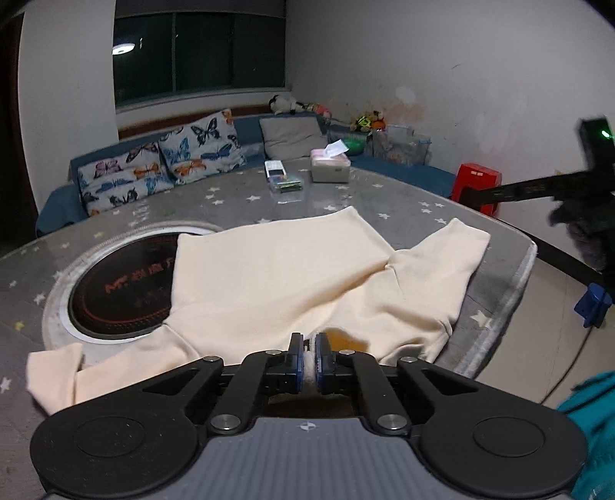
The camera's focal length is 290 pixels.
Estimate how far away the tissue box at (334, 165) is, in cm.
56.5
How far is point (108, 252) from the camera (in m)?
0.339
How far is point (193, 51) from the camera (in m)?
2.102
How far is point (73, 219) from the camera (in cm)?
97.9
